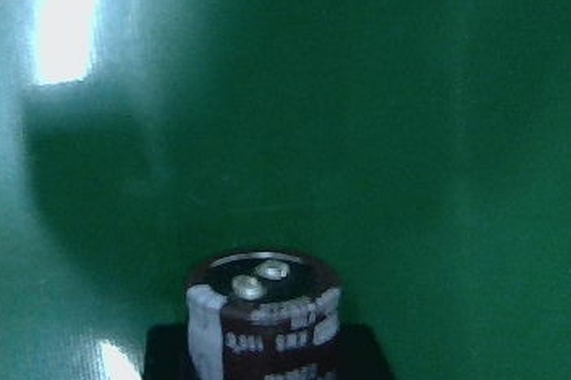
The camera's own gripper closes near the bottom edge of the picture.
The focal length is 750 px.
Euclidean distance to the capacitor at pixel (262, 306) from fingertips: 1.5 inches
